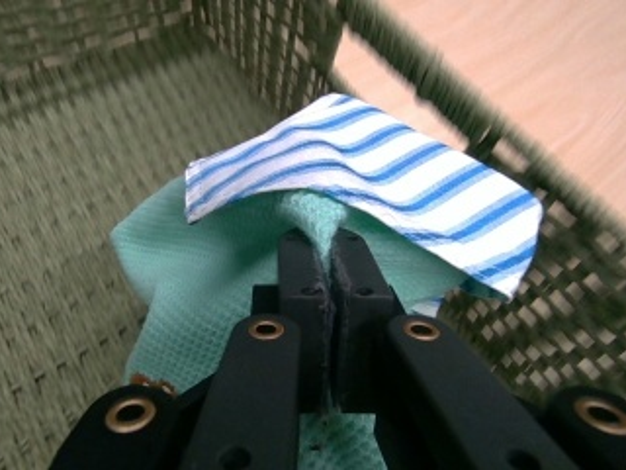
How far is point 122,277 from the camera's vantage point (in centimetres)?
21.9

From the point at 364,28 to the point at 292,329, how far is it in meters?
0.152

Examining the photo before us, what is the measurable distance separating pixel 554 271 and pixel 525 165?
0.044 metres

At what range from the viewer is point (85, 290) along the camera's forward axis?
21.2 cm

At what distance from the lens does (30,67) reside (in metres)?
0.265

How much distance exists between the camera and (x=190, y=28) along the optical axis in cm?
31.2

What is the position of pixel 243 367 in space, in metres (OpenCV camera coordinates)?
(-0.010, 0.019, 0.061)

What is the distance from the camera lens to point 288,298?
0.079 metres

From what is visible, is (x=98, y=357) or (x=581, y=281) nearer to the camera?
(x=581, y=281)

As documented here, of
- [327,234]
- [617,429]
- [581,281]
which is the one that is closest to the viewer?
[617,429]

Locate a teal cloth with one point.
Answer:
(198,284)

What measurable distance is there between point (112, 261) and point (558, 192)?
207 mm

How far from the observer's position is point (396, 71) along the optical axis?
0.583 ft

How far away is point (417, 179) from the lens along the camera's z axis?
0.127 metres

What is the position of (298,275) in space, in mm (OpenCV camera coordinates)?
(-3, 8, 87)

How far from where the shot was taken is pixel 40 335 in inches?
7.85

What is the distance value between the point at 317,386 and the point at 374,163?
7.1 cm

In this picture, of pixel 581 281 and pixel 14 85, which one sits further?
pixel 14 85

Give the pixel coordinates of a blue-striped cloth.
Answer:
(374, 185)
